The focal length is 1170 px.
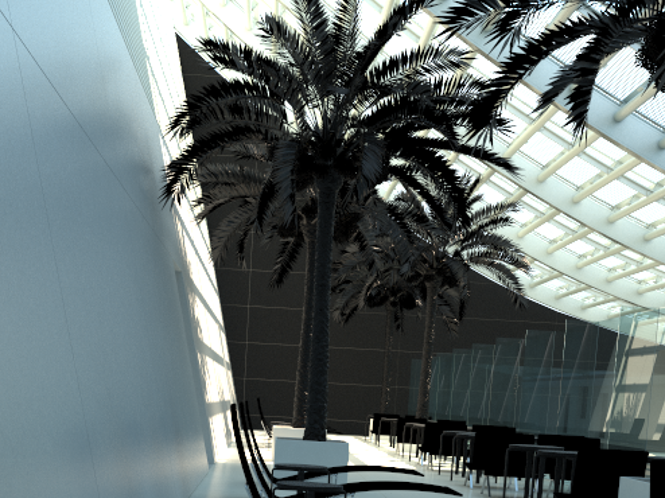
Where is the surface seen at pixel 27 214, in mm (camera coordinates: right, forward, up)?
(-1603, 6333, 182)

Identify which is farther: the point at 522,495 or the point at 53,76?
the point at 522,495

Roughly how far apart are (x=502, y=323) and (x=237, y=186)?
21.1 metres

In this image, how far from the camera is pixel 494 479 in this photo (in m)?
20.0

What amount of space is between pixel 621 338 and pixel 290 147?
501cm

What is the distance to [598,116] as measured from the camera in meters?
23.0

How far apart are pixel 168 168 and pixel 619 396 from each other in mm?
7007

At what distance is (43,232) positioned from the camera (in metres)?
6.74

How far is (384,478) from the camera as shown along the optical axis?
61.2 feet

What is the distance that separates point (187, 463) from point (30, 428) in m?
8.89

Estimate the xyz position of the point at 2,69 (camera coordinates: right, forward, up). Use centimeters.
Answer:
(-173, 646, 92)

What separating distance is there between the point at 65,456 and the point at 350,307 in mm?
34116

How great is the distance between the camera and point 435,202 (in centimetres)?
1774

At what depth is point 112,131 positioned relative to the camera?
12152 millimetres

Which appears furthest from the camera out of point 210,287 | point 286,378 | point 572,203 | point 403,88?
point 286,378

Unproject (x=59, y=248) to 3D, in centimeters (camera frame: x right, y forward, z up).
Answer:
(-164, 721, 1)

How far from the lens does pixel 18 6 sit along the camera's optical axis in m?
7.49

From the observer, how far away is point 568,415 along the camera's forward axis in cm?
1868

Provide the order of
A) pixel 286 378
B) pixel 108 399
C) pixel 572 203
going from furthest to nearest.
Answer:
1. pixel 286 378
2. pixel 572 203
3. pixel 108 399

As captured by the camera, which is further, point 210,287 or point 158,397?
point 210,287

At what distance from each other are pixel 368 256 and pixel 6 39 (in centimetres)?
1749

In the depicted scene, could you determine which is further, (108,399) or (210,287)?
(210,287)

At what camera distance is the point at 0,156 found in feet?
19.4
